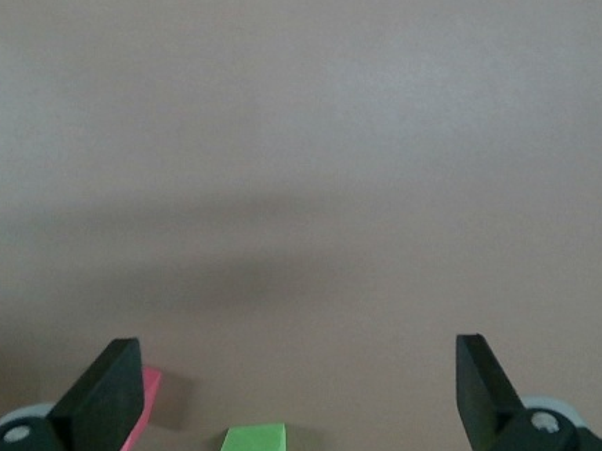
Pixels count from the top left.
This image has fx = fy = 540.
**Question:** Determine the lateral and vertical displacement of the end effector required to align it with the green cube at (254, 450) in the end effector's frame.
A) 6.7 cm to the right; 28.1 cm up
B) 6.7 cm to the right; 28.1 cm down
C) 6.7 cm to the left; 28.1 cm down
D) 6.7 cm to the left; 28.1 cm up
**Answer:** C

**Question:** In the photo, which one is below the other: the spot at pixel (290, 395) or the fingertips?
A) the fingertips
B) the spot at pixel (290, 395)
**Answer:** B

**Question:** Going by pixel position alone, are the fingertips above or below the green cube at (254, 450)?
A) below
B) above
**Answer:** B

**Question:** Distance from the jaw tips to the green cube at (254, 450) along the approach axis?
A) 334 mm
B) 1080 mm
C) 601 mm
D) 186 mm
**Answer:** A

